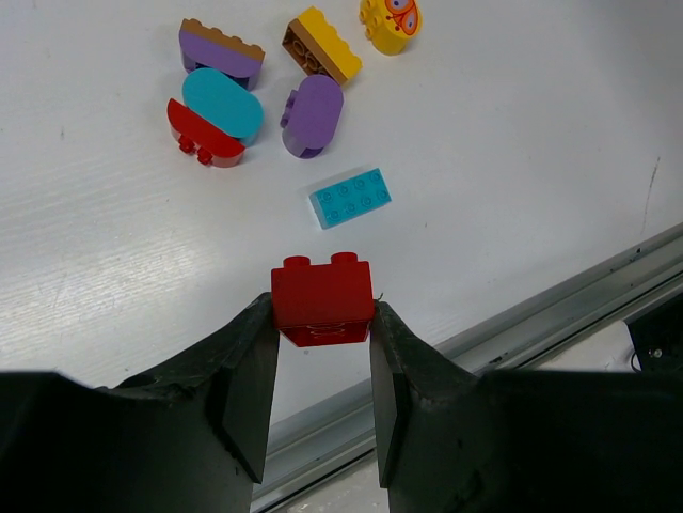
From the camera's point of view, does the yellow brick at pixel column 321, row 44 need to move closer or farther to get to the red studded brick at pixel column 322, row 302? closer
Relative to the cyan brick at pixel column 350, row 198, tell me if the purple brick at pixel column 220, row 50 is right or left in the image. left
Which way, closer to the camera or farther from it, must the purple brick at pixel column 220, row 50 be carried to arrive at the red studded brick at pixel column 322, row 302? closer
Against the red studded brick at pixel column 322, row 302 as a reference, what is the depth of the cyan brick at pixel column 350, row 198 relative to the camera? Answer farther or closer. farther
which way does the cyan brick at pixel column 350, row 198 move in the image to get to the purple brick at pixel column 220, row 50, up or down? up
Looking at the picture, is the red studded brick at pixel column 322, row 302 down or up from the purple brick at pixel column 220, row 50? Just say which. down
